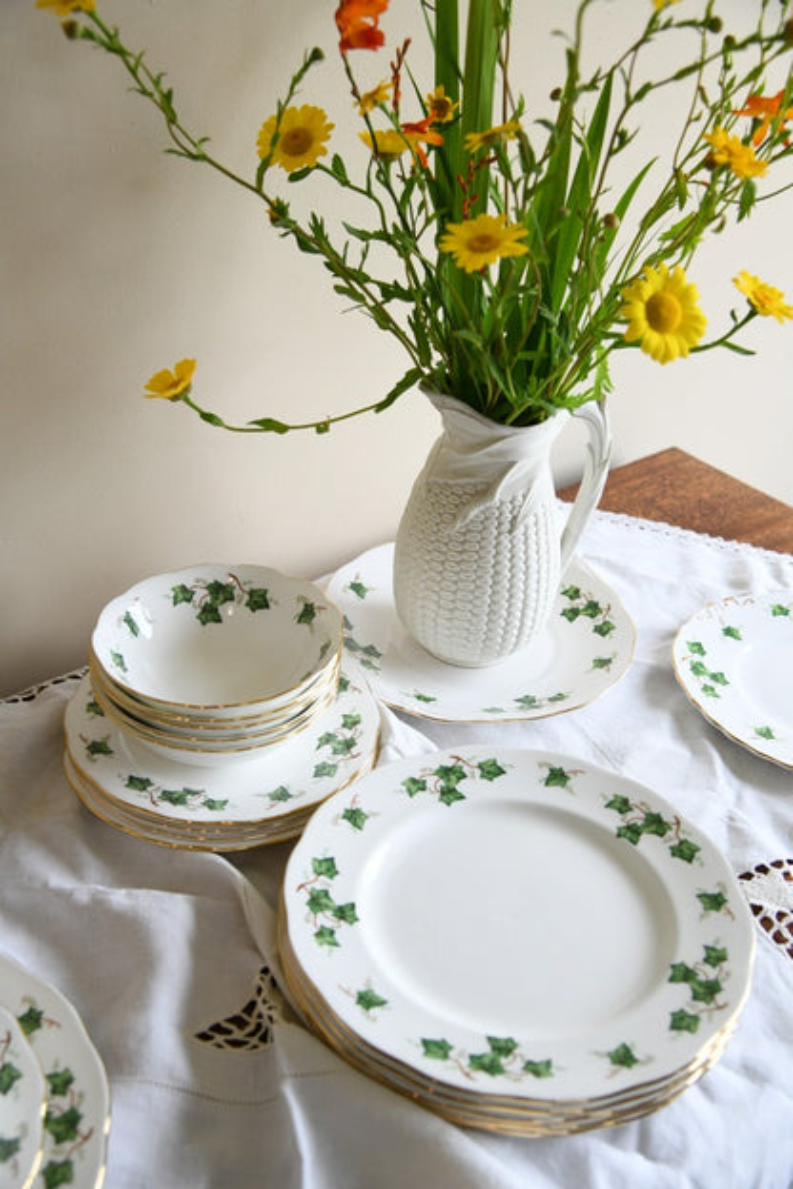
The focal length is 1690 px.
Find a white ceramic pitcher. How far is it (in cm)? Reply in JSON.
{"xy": [490, 532], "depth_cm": 114.2}
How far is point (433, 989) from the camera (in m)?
0.976
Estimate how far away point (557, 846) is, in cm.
106.5
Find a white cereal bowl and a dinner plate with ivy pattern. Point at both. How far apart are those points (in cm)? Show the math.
White cereal bowl: at (218, 639), depth ~ 116.7 cm
Dinner plate with ivy pattern: at (515, 928), depth ~ 101.1 cm
Difference across the image ~ 25.8 cm
Depth difference = 116.7 - 101.1 = 15.6 cm
Total distance = sqrt(difference across the image**2 + depth difference**2) = sqrt(25.8**2 + 15.6**2) = 30.1 cm
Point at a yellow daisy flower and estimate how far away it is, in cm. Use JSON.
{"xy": [662, 313], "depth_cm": 97.8}
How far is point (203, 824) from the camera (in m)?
1.057
